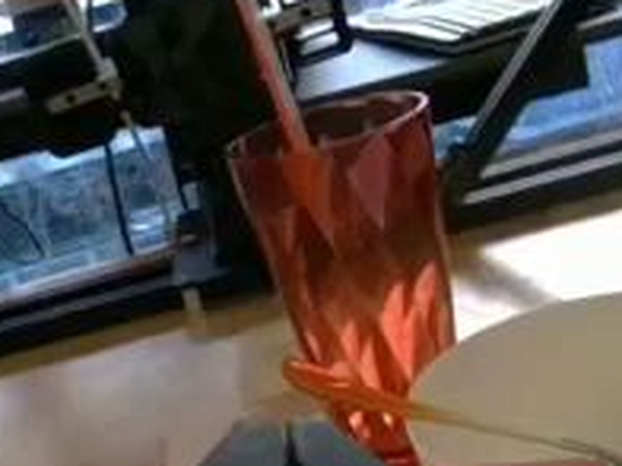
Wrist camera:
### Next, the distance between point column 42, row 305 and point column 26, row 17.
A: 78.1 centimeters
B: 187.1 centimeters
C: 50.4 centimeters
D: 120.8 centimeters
A

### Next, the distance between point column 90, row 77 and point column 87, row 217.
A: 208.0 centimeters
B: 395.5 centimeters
A

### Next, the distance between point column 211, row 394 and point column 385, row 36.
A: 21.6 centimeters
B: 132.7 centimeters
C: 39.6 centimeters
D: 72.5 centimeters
D

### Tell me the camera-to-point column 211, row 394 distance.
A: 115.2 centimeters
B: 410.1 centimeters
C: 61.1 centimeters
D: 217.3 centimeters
C

